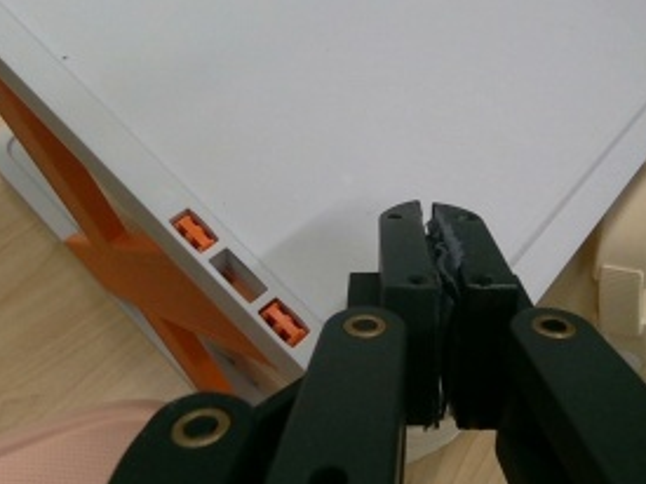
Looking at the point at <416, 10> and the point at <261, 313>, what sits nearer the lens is the point at <261, 313>.
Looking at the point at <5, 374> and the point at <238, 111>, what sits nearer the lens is the point at <238, 111>.
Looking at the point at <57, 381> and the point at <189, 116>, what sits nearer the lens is the point at <189, 116>.
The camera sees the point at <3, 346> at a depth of 25.6 cm.
